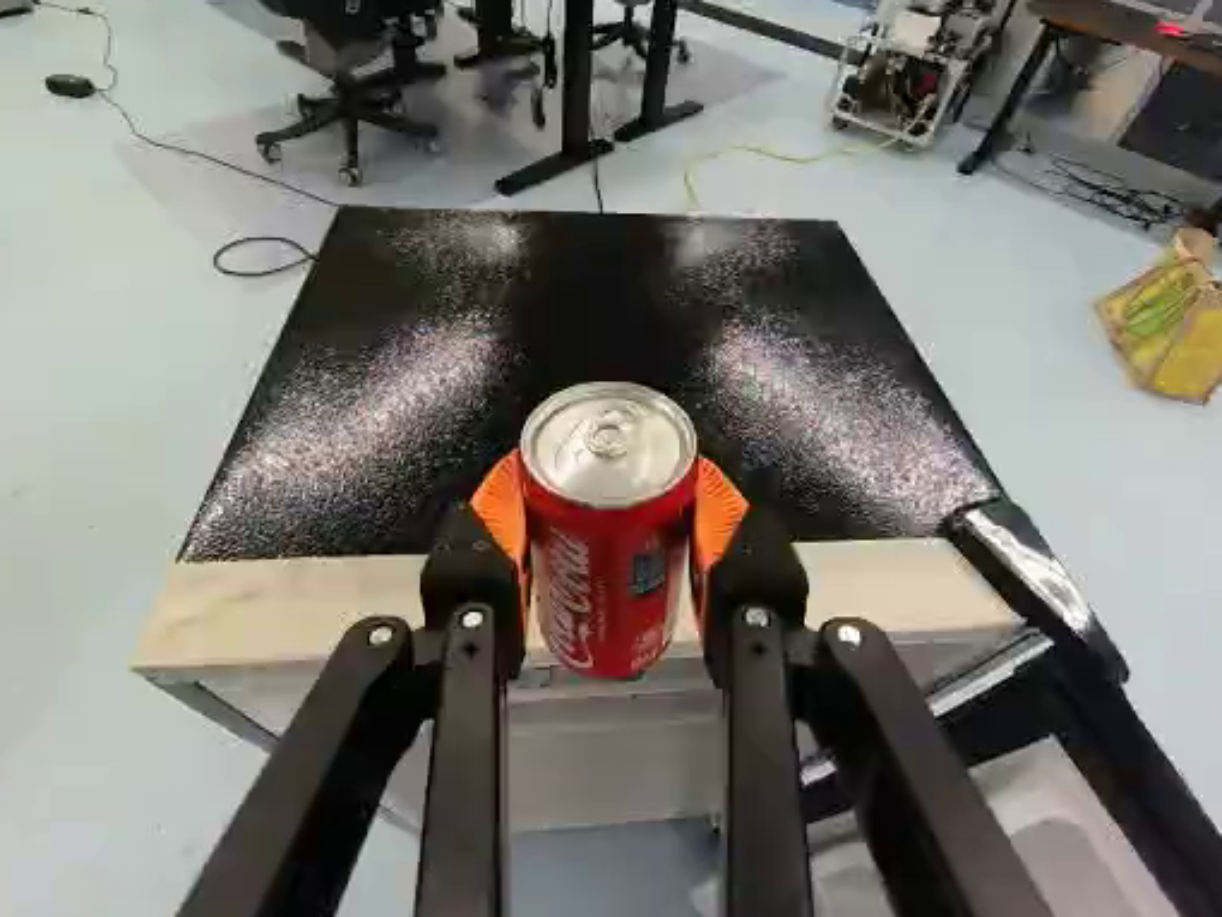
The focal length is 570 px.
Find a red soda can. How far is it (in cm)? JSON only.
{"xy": [608, 591], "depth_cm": 18.2}
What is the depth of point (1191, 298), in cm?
154.6
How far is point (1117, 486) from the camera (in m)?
1.404
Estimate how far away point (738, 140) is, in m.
2.567
